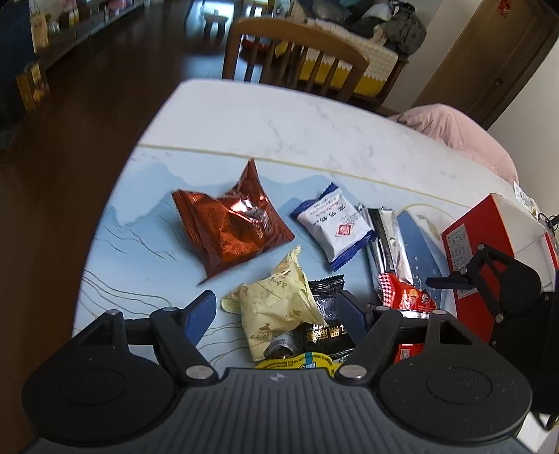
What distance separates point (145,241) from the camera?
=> 0.222 m
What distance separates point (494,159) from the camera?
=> 0.627 m
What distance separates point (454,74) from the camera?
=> 1.546 m
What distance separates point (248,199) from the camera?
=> 0.220 m
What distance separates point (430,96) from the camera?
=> 1.791 m
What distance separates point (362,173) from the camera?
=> 0.350 m
